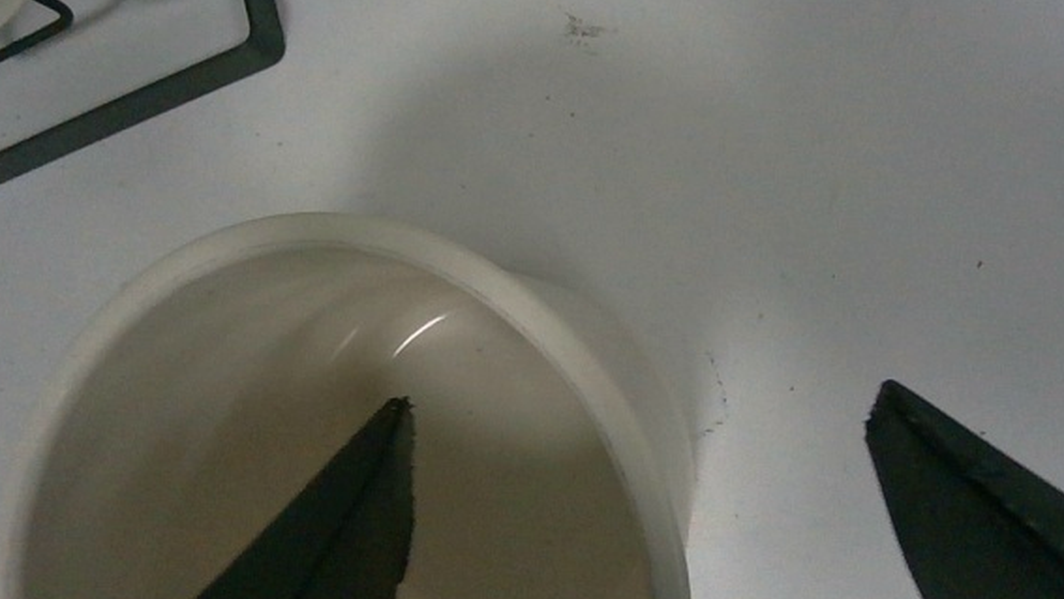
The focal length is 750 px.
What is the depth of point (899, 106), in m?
0.16
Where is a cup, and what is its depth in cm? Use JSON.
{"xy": [192, 400], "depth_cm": 12.5}
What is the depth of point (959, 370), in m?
0.16
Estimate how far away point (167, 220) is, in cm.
20.3
